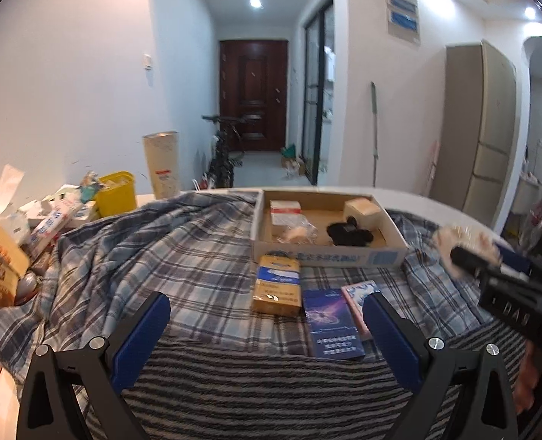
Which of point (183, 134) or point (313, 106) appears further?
point (313, 106)

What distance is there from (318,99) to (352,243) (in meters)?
2.47

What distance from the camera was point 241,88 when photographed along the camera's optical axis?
361.2 cm

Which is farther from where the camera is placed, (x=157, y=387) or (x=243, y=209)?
(x=243, y=209)

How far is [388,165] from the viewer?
163.0 centimetres

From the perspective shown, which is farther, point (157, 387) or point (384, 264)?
point (384, 264)

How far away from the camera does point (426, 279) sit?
0.29 metres

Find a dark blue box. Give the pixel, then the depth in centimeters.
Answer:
(330, 323), 22.0 centimeters

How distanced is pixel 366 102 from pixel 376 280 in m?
1.53

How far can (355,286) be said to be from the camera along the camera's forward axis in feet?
0.87

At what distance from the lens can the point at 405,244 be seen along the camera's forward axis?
0.32m

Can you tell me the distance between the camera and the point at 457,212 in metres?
0.54

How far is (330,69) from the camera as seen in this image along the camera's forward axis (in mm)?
2121

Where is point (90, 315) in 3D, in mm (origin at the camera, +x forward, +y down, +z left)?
(184, 105, 200)

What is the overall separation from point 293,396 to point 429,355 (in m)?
0.12

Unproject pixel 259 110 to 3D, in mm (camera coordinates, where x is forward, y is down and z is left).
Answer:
(3839, -1960, 193)

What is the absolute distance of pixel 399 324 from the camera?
0.08 meters

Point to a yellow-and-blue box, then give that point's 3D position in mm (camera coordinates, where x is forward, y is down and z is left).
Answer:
(277, 288), at (258, 79, -7)

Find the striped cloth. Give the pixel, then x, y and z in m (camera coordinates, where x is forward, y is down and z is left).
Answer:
(260,394), at (0.137, 0.129, 0.007)

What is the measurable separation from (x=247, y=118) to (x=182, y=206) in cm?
391.5
